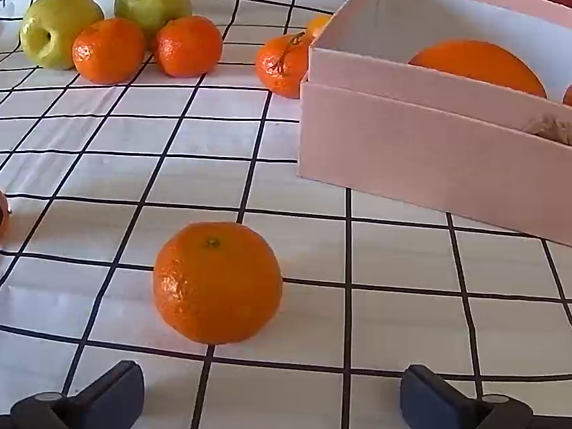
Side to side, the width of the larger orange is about 4.3 cm.
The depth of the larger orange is 15.4 cm.
